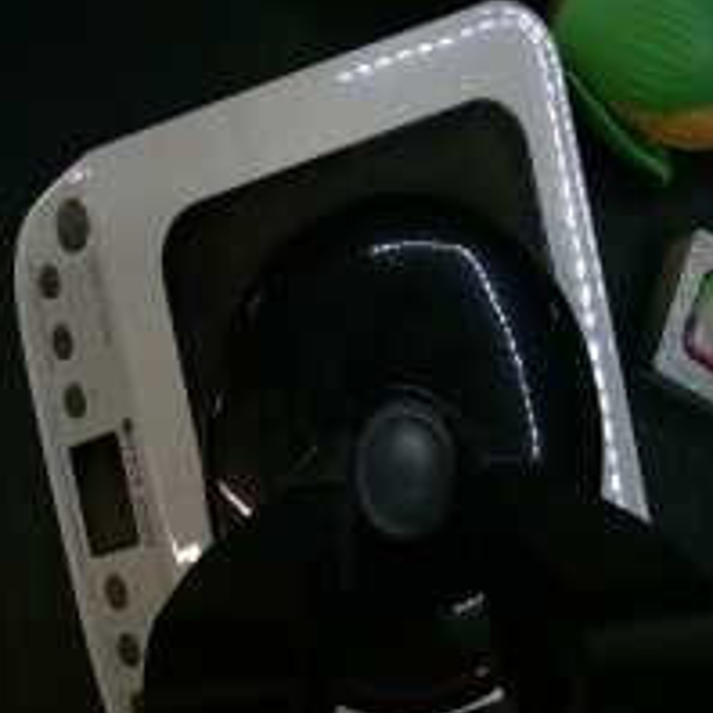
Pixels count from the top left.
**Estimate the camera's range to point column 696, row 448.**
It's roughly 8.0 inches from the lens.

**Work out how far point column 639, row 153 is from the camera's viewpoint.**
It's roughly 7.8 inches from the lens.

**Report the depth value at point column 1, row 333.**
8.3 inches from the camera.

**camera to point column 167, row 66 distance pls**
The camera is 8.4 inches from point column 167, row 66.

**From this vantage point, how far off is point column 174, row 675?**
Roughly 2.8 inches from the viewpoint.

**Estimate the camera's range to point column 257, row 73.**
Point column 257, row 73 sits about 8.4 inches away.

**Estimate the true distance between point column 682, row 70 and point column 257, row 73.**
Somewhere around 5.8 inches.

**distance point column 639, row 153 and point column 174, row 675**
roughly 7.7 inches

